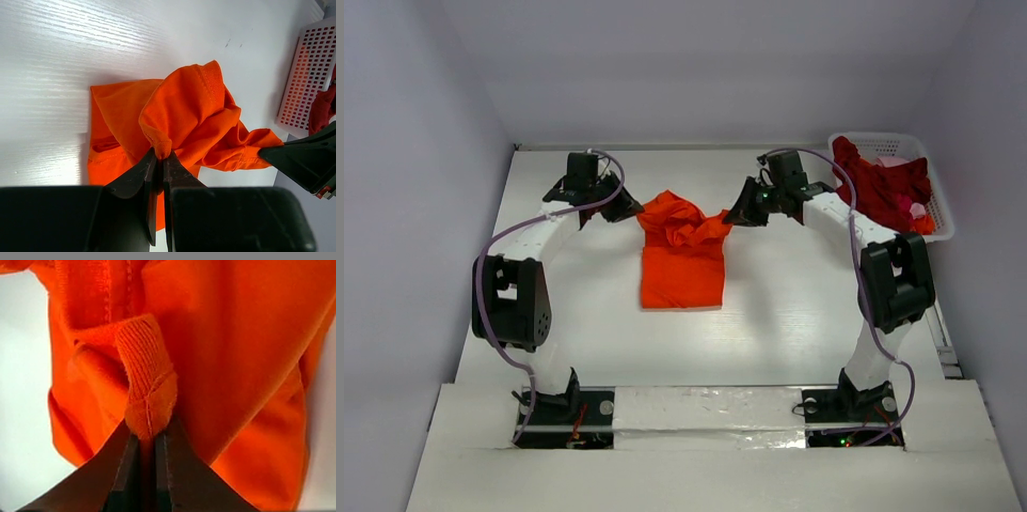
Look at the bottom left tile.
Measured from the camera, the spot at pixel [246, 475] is 26 centimeters away.
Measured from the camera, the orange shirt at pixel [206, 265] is 17 centimeters away.
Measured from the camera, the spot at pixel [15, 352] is 45 centimeters away.
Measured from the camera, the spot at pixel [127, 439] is 12 centimeters away.
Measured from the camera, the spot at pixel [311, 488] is 27 centimeters away.
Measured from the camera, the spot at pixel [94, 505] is 8 centimeters away.
